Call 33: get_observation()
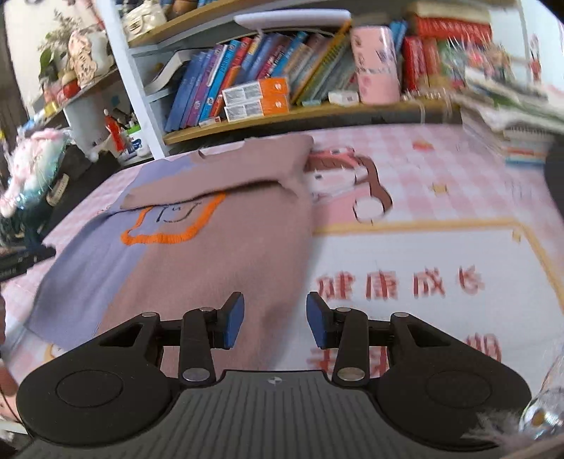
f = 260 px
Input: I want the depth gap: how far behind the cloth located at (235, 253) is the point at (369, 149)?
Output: Looks like 0.140 metres.
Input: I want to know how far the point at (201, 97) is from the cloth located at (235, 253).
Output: roughly 0.526 metres
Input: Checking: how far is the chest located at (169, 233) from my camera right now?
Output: Estimated at 0.291 metres.
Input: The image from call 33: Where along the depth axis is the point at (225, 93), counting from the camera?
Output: Roughly 0.514 metres.
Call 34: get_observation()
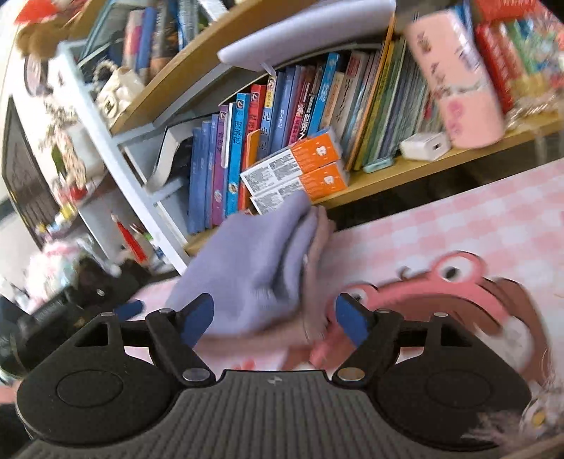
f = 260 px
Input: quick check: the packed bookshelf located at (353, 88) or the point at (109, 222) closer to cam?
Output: The packed bookshelf located at (353, 88) sits closer.
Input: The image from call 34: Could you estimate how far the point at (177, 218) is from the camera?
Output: That's 0.524 metres.
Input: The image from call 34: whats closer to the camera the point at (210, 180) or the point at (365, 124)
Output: The point at (365, 124), by the look of it.
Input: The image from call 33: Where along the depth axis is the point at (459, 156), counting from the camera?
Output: The depth is 0.307 metres.
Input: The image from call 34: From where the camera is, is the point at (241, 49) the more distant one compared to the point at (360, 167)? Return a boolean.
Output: False
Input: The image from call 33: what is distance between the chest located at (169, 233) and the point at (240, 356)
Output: Around 0.183 metres, point to point.
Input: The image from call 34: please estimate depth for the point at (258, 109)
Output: 0.379 metres from the camera.
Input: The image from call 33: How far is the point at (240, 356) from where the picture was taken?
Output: Approximately 0.161 metres.
